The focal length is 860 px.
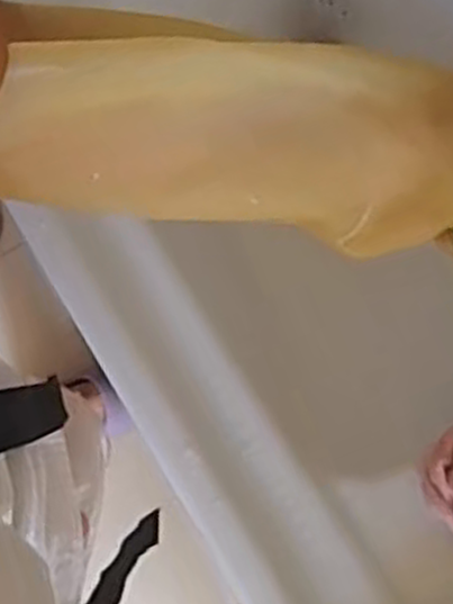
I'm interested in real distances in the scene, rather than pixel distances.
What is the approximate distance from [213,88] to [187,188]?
0.046 meters

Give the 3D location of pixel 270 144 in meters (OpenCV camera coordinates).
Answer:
(0.017, -0.059, 0.320)

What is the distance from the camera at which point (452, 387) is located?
0.494m

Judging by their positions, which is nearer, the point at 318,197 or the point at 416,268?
the point at 318,197

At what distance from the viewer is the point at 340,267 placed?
0.503 metres

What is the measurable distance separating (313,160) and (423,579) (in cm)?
26.1

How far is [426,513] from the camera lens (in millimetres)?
488

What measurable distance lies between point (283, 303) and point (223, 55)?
0.241 meters

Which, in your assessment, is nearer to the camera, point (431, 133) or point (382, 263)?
point (431, 133)

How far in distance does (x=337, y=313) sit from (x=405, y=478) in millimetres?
95

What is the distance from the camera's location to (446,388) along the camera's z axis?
1.623 ft

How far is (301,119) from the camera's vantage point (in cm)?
31.5

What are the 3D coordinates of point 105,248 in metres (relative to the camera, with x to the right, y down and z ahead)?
(-0.066, -0.030, 0.472)

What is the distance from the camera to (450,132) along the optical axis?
32.2 cm

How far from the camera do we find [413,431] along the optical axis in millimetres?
496

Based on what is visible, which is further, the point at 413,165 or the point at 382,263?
the point at 382,263

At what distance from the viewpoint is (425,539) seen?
0.488 m

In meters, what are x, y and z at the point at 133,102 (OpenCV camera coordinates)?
(-0.032, -0.069, 0.290)

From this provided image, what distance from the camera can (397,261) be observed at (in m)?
0.500

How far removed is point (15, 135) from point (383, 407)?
0.964 ft

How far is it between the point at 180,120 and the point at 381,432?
0.260m
